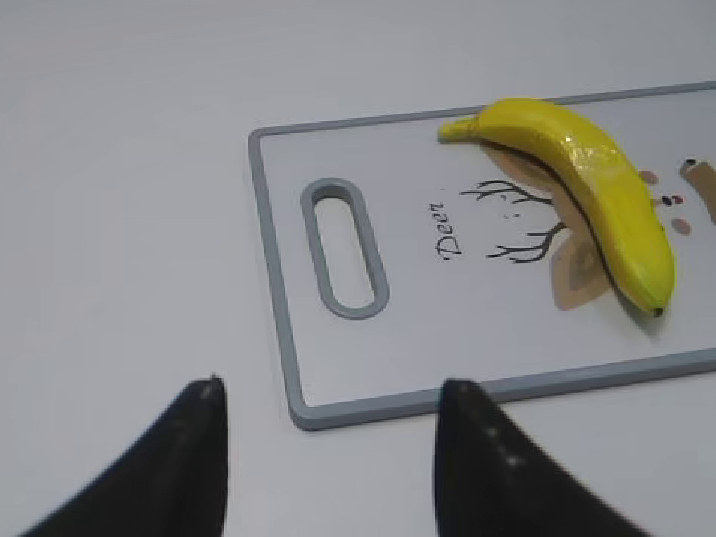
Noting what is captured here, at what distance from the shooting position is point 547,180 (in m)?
0.484

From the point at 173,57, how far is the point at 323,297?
0.264m

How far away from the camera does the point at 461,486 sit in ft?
0.340

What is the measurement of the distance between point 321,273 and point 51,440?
0.551 ft

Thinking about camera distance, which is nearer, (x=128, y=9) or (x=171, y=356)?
(x=171, y=356)

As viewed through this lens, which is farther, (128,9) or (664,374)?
(128,9)

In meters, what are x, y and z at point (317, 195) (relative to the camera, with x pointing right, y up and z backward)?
(-0.026, 0.047, -0.473)

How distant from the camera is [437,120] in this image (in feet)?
1.704

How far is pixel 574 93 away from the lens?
54.6 centimetres

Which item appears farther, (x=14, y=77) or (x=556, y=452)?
(x=14, y=77)

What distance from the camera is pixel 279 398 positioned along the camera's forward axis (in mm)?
383

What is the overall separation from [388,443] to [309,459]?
0.040m

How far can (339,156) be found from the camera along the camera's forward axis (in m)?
0.494

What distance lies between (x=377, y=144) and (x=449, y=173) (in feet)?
0.178

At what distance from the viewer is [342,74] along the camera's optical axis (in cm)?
55.6

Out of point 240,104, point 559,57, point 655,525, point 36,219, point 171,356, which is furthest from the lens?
point 559,57

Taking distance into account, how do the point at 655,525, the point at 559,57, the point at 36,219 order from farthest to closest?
the point at 559,57 > the point at 36,219 > the point at 655,525

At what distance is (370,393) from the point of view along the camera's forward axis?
38.1cm

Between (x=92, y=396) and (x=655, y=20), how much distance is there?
517 millimetres

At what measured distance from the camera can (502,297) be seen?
0.424m

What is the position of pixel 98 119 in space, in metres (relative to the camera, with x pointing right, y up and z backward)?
(-0.186, 0.107, -0.516)

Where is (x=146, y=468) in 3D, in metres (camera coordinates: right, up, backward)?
(-0.025, -0.024, -0.088)

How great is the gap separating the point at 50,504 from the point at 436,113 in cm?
34.5
